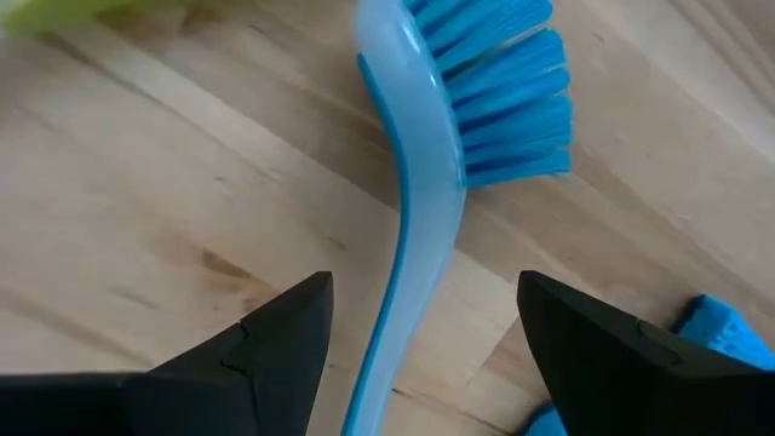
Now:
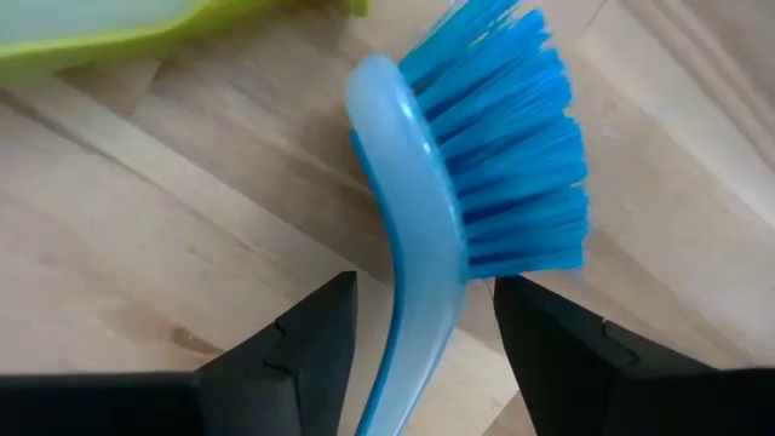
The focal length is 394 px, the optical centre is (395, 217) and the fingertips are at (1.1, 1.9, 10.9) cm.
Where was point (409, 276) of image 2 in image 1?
[412, 185]
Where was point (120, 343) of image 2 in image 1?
[156, 267]
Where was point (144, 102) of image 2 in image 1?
[173, 42]
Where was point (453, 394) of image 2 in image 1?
[458, 314]
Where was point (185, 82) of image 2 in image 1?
[212, 26]
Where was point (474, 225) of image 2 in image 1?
[467, 135]
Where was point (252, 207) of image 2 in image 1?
[271, 138]
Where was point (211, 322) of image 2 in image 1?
[236, 246]
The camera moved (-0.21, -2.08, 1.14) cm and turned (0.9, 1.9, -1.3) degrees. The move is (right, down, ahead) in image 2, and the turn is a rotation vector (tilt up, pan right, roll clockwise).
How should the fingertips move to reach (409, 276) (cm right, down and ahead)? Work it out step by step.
Match in image 1: (412, 185)
Lens distortion: small
Corrected for the turn = (412, 185) rotated by (-0.9, -1.9, 1.3) degrees = (400, 191)
Disparity in y = 191 − 276 = -85 px
Pixels from centre = 191 − 217 = -26 px
Depth = (focal length × move down − pixels from centre × move ahead) ÷ disparity = (394 × (-2.08) − (-26) × 1.14) ÷ (-85) = (-819.52 − (-29.64)) ÷ (-85) = -789.88 ÷ (-85) = 9.3 cm
Right of the camera = (x − centre x) × depth ÷ focal length = (409 − 395) × 9.3 ÷ 394 = 0.3 cm
Down from the camera = (y − centre y) × depth ÷ focal length = (276 − 217) × 9.3 ÷ 394 = 1.4 cm
From the fingertips = (right, down, depth) − fingertips = (0.3, 1.4, 9.3) − (1.1, 1.9, 10.9) = (-0.8, -0.5, -1.6) cm
Between the fingers? maybe
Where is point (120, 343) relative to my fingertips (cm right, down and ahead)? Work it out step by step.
Match in image 1: (156, 267)
Lens distortion: small
Corrected for the turn = (156, 267) rotated by (-0.9, -1.9, 1.3) degrees = (136, 269)
Disparity in y = 269 − 343 = -74 px
Pixels from centre = 269 − 217 = 52 px
Depth = (focal length × move down − pixels from centre × move ahead) ÷ disparity = (394 × (-2.08) − 52 × 1.14) ÷ (-74) = (-819.52 − 59.28) ÷ (-74) = -878.8 ÷ (-74) = 11.9 cm
Right of the camera = (x − centre x) × depth ÷ focal length = (120 − 395) × 11.9 ÷ 394 = -8.3 cm
Down from the camera = (y − centre y) × depth ÷ focal length = (343 − 217) × 11.9 ÷ 394 = 3.8 cm
From the fingertips = (right, down, depth) − fingertips = (-8.3, 3.8, 11.9) − (1.1, 1.9, 10.9) = (-9.4, 1.9, 1.0) cm
Between the fingers? no
